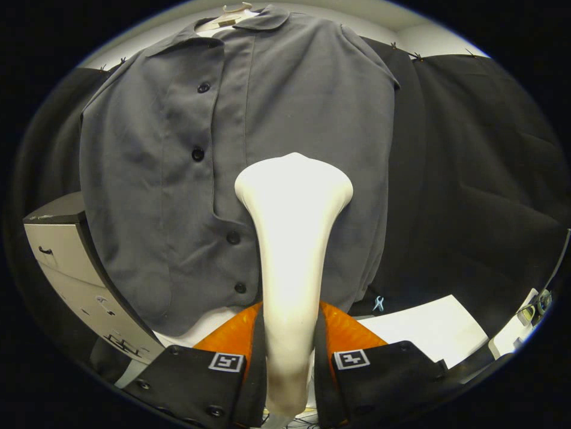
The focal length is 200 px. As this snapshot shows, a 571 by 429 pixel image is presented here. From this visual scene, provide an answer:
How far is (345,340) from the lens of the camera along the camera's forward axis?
77 millimetres

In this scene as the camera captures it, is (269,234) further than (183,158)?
No

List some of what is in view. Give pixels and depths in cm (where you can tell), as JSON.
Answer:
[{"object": "grey shirt", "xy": [297, 106], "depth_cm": 19.6}, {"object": "grey cabinet", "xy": [65, 250]}, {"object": "garment steamer", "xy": [292, 238], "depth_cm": 12.7}]

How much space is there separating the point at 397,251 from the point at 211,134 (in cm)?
112.7

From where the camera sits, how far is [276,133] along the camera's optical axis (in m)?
0.204

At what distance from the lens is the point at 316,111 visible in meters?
0.195

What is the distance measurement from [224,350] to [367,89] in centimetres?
28.8

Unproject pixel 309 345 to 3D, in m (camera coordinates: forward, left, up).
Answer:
(0.093, -0.014, -0.090)

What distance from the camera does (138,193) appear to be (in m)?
0.204

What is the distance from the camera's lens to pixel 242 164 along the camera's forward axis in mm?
209

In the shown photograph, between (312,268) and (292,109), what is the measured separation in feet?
0.638

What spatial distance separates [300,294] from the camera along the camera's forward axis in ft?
0.364

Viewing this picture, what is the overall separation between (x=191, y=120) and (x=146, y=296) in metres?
0.260

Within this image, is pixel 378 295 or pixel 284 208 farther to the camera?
pixel 378 295

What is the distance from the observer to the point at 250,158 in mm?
209

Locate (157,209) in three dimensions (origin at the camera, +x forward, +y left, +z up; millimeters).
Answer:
(208, 159, 9)

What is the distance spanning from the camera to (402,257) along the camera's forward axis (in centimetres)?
98.2

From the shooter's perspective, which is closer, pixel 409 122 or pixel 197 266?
pixel 197 266
